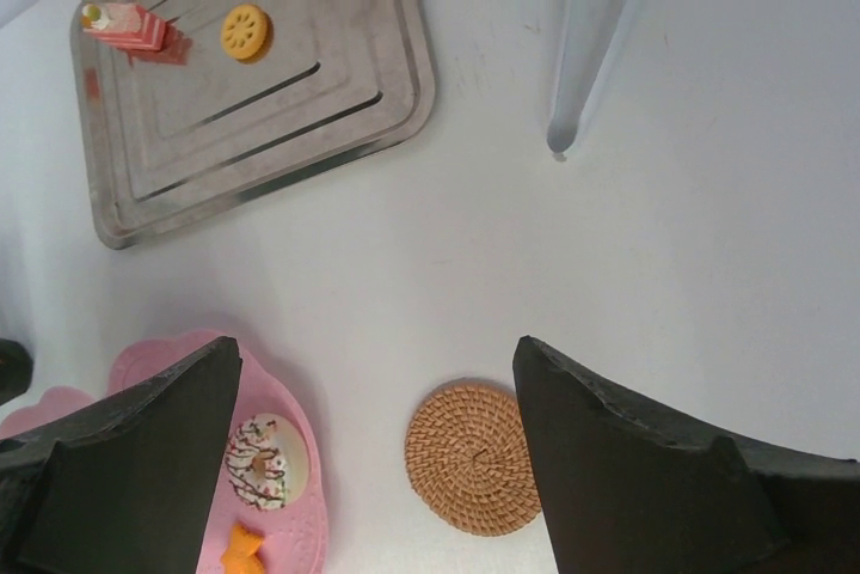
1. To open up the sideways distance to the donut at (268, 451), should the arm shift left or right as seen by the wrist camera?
Right
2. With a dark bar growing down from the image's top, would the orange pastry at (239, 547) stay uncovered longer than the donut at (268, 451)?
Yes
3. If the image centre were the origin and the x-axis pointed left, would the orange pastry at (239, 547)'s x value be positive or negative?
Positive
